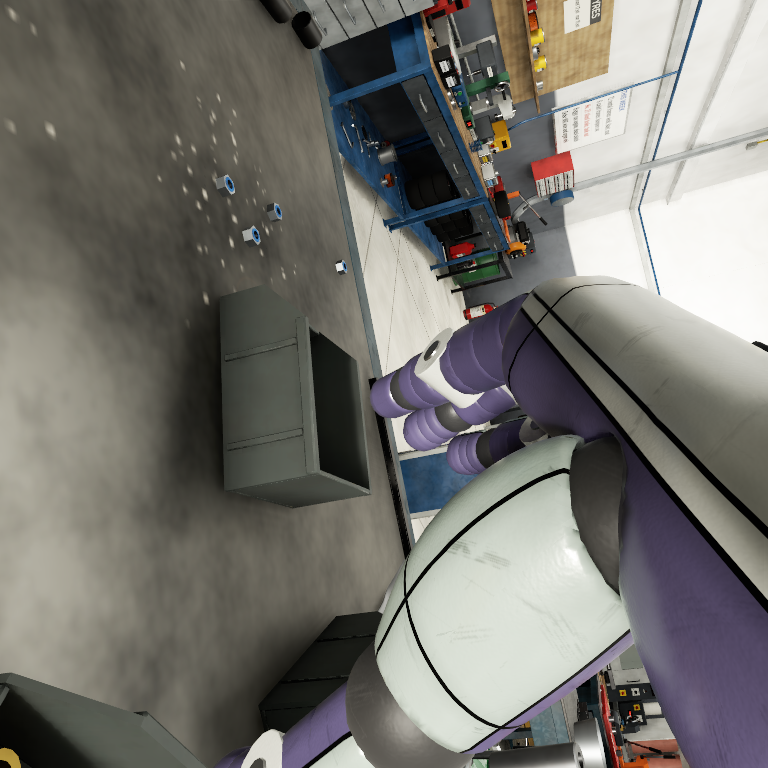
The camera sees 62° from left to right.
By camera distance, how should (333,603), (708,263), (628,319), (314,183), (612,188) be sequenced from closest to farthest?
(628,319) → (333,603) → (314,183) → (612,188) → (708,263)

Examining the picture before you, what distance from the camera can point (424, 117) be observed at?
3.812 metres

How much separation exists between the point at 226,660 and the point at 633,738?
9.208 metres

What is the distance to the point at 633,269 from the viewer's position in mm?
8714

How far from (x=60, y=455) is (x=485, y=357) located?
290mm

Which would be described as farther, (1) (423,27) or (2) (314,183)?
(1) (423,27)

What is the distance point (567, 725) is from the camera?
8.967 ft

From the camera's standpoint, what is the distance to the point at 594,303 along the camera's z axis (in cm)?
10.6

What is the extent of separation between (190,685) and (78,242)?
29.0cm

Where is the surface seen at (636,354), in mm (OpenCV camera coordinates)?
(35, -4, 88)

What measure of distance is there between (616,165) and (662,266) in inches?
81.94

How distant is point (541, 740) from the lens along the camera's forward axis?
9.778 feet

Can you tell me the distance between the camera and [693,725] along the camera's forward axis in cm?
6.2

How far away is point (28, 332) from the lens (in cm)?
34.9

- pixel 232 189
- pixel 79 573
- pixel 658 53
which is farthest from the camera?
pixel 658 53

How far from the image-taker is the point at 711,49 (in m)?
5.042

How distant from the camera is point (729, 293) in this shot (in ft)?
27.435

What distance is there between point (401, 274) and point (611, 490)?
5737 mm

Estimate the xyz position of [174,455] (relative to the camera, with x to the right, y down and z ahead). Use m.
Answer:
(-0.146, 0.050, 0.449)

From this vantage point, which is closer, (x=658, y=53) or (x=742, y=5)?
(x=742, y=5)

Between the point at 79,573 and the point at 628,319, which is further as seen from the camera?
the point at 79,573

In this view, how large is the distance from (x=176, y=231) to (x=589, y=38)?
16.074ft

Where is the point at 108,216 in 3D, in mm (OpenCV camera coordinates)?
(-187, -114, 436)
